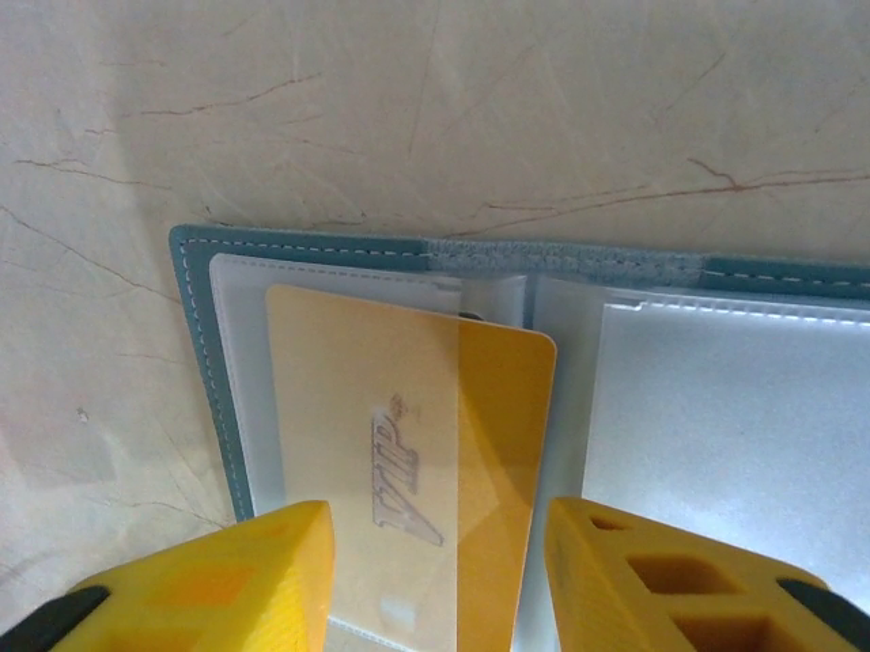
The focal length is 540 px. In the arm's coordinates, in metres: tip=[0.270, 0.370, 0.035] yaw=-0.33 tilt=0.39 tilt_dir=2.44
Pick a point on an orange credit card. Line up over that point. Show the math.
Orange credit card: at (394, 435)
Going straight down, the gripper lands at: (455, 496)
Error right in the picture ~ -0.011 m
Error up in the picture ~ 0.011 m
Picture right, in the arm's axes = (cos(yaw), sin(yaw)) = (cos(-0.33), sin(-0.33)) = (0.946, -0.324)
Picture up, in the arm's axes = (-sin(yaw), cos(yaw)) = (0.324, 0.946)
Move = error right * picture right + error up * picture up = -0.011 * (0.946, -0.324) + 0.011 * (0.324, 0.946) = (-0.007, 0.014) m
New position = tip + move = (0.270, 0.370) + (-0.007, 0.014) = (0.263, 0.384) m
Length of the move = sqrt((-0.007)**2 + 0.014**2) = 0.016 m
Already lined up (within 0.02 m)? 0.016 < 0.02, so yes
